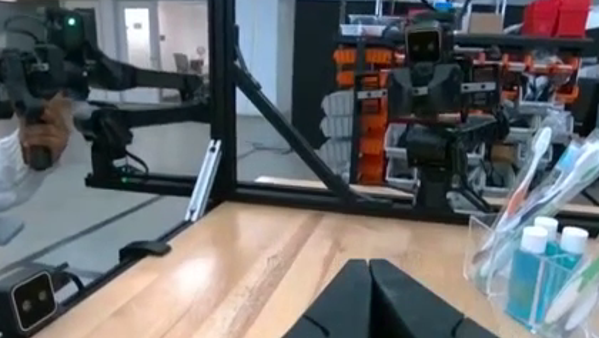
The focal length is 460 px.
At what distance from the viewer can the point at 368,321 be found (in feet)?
0.235

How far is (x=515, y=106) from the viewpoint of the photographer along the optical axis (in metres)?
2.129

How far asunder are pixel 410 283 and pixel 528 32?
2.428 m

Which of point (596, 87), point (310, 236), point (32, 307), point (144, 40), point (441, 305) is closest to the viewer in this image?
point (441, 305)

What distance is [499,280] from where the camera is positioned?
1.632 ft

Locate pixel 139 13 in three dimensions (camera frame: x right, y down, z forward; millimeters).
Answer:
(-1663, -1611, 4968)

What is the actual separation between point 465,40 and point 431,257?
181.9cm

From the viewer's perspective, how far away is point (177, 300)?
481mm

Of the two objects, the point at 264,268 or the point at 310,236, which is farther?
the point at 310,236

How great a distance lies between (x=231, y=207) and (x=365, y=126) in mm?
2169

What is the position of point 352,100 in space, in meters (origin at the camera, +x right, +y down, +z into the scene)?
(0.322, -0.404, 2.763)

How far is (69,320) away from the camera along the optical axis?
1.436 ft

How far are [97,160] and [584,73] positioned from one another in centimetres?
223.7

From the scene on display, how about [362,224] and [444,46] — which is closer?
[444,46]

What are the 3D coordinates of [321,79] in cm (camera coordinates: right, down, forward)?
(22.9, -89.6, 468.5)

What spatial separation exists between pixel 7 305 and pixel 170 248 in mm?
227

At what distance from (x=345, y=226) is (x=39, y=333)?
1.411 ft

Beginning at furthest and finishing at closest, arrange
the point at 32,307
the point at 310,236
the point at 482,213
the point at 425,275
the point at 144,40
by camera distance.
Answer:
the point at 144,40
the point at 482,213
the point at 310,236
the point at 425,275
the point at 32,307

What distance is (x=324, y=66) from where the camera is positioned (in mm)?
4650

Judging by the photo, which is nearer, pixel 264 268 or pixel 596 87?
pixel 264 268

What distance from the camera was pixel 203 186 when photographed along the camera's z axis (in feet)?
2.481

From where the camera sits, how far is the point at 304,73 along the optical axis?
188.71 inches

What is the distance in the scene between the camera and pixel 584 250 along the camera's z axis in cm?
42.5
